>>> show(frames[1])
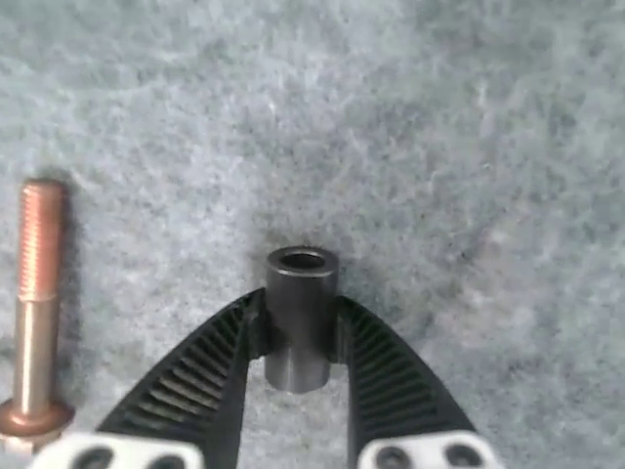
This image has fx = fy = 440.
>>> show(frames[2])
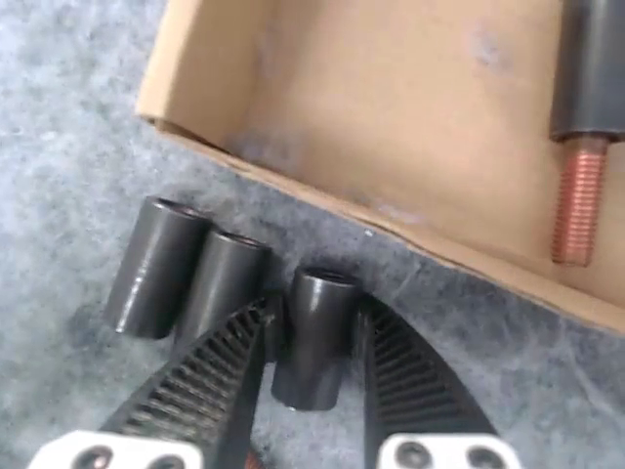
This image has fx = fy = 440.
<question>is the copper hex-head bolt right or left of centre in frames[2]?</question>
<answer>Right</answer>
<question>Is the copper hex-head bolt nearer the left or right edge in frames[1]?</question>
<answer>Left</answer>
